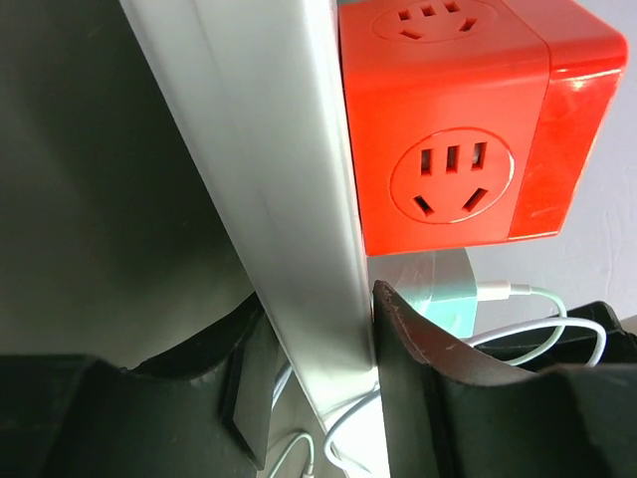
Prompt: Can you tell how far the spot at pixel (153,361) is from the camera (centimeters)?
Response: Around 7.5 cm

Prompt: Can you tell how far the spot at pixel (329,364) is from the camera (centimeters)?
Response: Around 12.1 cm

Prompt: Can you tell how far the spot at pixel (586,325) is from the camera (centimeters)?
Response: Around 22.5 cm

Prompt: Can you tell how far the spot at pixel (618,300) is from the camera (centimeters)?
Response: Around 53.3 cm

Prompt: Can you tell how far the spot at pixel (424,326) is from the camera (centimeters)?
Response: Around 9.8 cm

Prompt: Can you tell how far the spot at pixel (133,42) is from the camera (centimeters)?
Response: Around 9.4 cm

